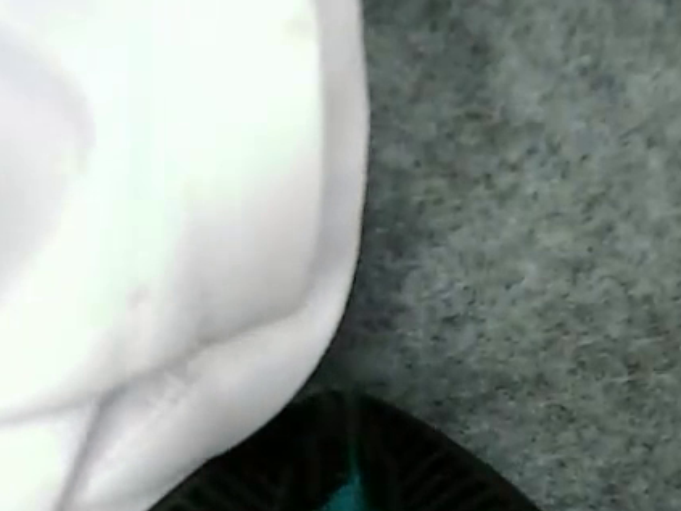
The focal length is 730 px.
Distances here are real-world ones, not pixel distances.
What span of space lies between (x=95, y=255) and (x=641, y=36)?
0.079 m

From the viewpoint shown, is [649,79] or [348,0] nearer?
[348,0]

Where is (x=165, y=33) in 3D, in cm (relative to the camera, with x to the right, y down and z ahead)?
(-1.6, -2.0, 6.9)

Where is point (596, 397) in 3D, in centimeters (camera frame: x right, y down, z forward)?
(4.5, 2.5, 12.5)

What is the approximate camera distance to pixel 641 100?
0.106 metres

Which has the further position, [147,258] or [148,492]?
[148,492]

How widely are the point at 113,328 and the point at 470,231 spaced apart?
0.060 metres

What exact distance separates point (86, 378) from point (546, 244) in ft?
0.235

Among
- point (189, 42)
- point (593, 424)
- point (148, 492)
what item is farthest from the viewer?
point (593, 424)

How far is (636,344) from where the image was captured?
0.121 metres

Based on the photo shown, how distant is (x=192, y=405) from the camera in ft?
0.313

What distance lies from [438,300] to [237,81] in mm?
61

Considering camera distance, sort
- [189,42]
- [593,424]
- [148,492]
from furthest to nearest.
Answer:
[593,424] → [148,492] → [189,42]

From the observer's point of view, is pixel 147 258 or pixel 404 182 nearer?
pixel 147 258

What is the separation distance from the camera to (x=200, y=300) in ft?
0.240

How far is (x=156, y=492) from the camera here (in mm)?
99

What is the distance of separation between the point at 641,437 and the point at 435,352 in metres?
0.042

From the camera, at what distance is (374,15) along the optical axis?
10.2 centimetres

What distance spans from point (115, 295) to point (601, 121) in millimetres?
73

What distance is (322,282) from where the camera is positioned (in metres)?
0.099

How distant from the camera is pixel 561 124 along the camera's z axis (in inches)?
4.22

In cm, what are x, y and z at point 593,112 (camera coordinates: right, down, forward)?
(3.7, -2.1, 10.6)

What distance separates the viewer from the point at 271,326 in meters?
0.099
